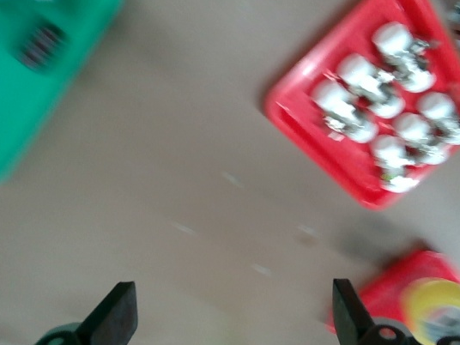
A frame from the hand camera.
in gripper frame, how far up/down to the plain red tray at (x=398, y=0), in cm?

Shift 25.2cm up.

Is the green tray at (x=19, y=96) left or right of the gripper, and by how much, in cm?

Around 28.3cm to the left.

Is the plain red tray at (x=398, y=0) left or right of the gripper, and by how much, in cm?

Around 19.9cm to the right.

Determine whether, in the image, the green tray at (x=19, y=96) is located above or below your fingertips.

In the image, the green tray at (x=19, y=96) is above the fingertips.

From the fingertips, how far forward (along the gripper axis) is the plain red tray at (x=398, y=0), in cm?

It's 30.2cm.

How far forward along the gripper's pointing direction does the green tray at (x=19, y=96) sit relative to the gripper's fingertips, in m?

The green tray at (x=19, y=96) is 0.251m ahead.

